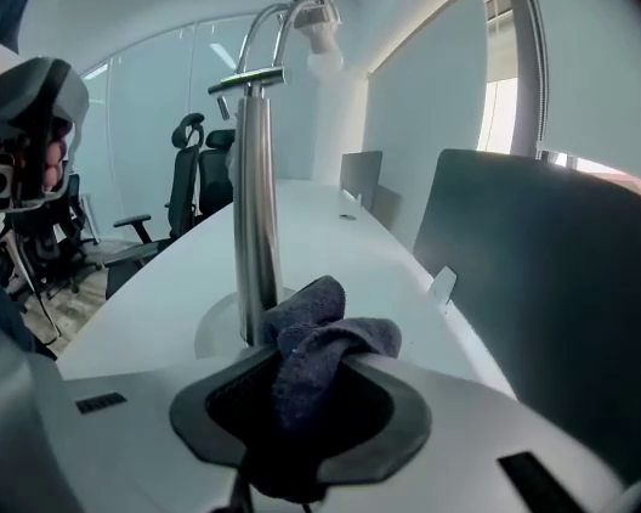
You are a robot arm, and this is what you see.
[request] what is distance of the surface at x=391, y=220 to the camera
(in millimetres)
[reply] 872
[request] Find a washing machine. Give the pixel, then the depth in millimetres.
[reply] Washing machine not found
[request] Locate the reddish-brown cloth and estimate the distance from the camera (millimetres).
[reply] No reddish-brown cloth visible
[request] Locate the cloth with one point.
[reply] x=316, y=334
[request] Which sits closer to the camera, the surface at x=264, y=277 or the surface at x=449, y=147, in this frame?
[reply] surface at x=264, y=277
